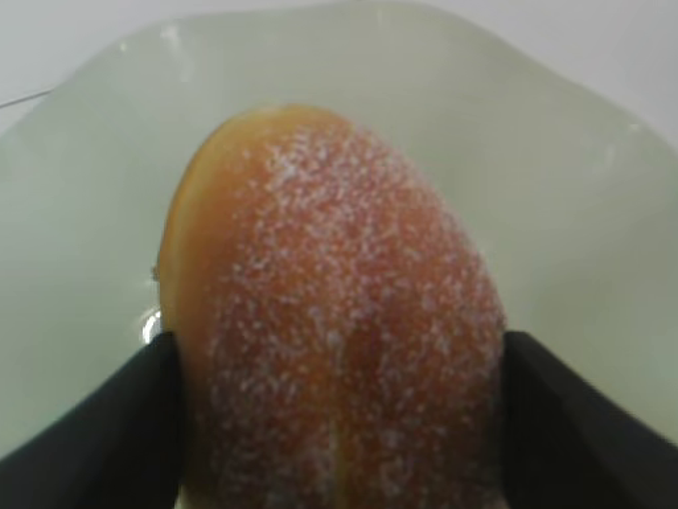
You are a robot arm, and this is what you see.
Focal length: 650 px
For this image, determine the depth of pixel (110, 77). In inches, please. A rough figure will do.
Estimated at 7in.
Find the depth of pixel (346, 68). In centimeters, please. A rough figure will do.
18cm, roughly.
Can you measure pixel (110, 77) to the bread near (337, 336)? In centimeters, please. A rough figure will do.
11cm
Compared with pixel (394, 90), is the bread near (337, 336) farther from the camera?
no
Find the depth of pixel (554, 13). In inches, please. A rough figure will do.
9in, roughly.
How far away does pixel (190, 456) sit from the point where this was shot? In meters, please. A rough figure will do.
Pixel (190, 456) sits about 0.11m away.
